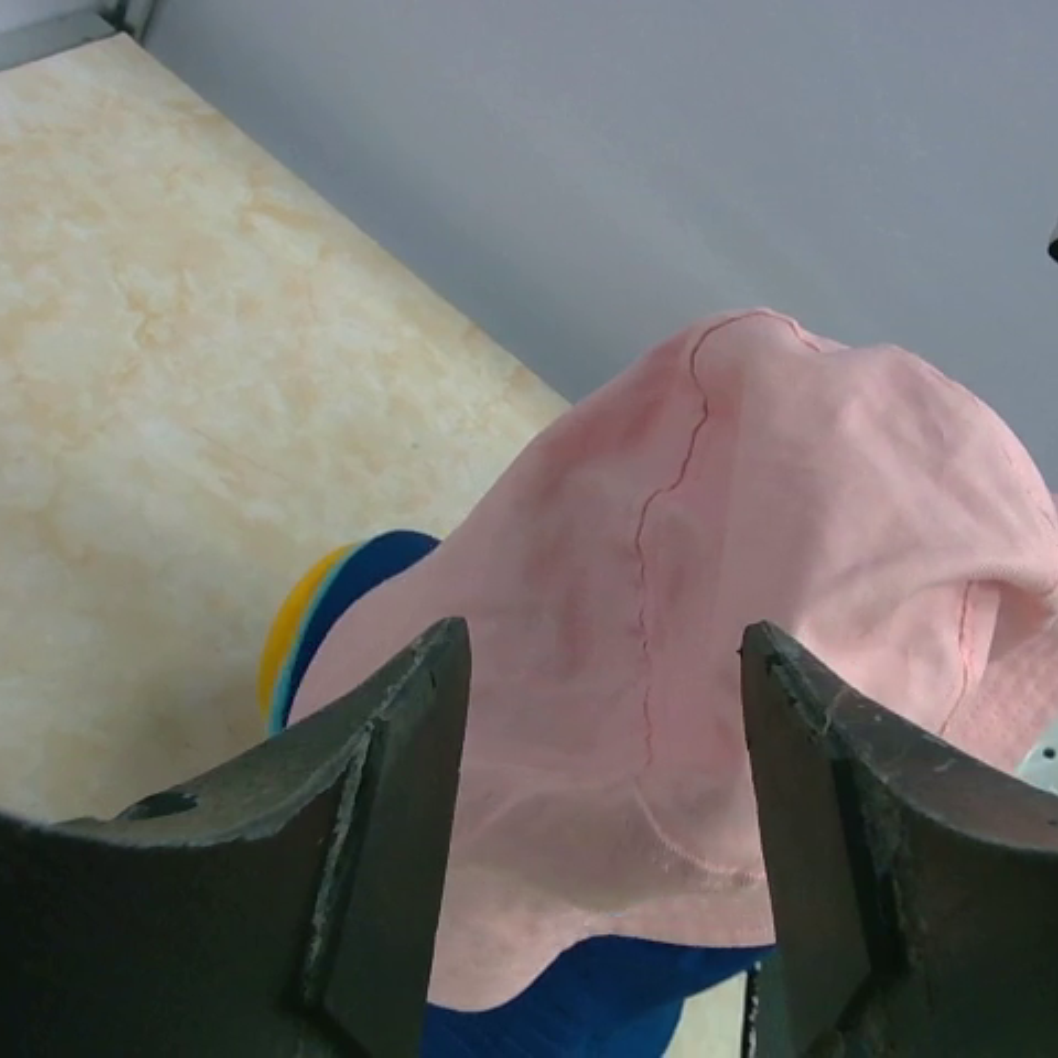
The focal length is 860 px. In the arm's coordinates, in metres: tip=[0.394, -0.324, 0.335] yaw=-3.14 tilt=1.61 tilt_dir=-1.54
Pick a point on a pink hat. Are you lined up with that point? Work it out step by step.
Pink hat: pixel (891, 474)
Going straight down, the gripper lands at: (160, 1016)
Error right in the picture ≈ 0.074 m
Error up in the picture ≈ 0.073 m
Picture right, in the arm's axes = (cos(yaw), sin(yaw)) = (cos(-3.14), sin(-3.14)) = (-1.000, -0.002)
Picture up, in the arm's axes = (-sin(yaw), cos(yaw)) = (0.002, -1.000)
Move = error right * picture right + error up * picture up = 0.074 * (-1.000, -0.002) + 0.073 * (0.002, -1.000) = (-0.074, -0.073) m
Target = tip + move = (0.394, -0.324) + (-0.074, -0.073) = (0.320, -0.397) m
Length of the move = sqrt((-0.074)^2 + (-0.073)^2) = 0.104 m
Lined up (within 0.02 m)? 0.104 >= 0.02, so no
